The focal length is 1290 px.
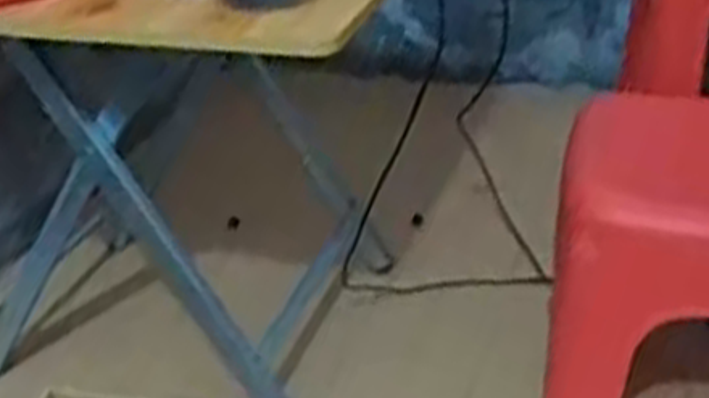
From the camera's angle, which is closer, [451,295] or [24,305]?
[24,305]

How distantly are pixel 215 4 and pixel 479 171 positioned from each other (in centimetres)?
76.2

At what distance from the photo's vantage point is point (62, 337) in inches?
62.25

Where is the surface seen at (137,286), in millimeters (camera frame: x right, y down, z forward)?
(-270, 109, 1595)

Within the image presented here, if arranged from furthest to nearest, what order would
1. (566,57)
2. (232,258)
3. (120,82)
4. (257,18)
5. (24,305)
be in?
1. (566,57)
2. (232,258)
3. (24,305)
4. (120,82)
5. (257,18)

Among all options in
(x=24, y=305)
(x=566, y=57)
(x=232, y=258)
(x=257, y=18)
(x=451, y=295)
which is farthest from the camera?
(x=566, y=57)

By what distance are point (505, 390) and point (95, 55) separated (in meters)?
0.70

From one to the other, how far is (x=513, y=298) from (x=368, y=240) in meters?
0.21

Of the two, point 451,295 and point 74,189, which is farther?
point 451,295

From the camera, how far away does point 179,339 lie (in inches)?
63.40

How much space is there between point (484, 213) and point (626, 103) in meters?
0.49

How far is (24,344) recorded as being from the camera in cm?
159.3

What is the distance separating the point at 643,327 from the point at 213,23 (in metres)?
0.54

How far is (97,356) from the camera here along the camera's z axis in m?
1.61

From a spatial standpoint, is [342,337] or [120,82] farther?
[342,337]

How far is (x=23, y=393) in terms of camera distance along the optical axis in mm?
1620

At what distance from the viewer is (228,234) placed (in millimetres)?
1985

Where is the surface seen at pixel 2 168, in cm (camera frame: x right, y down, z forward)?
(-46.0, -4.0, 165.9)

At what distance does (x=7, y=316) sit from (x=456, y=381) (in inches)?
22.28

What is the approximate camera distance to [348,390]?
1.55 meters

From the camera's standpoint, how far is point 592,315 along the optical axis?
51.76 inches

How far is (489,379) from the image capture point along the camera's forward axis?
5.479ft

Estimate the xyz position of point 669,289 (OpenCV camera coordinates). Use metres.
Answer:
(0.307, 0.088, 1.284)
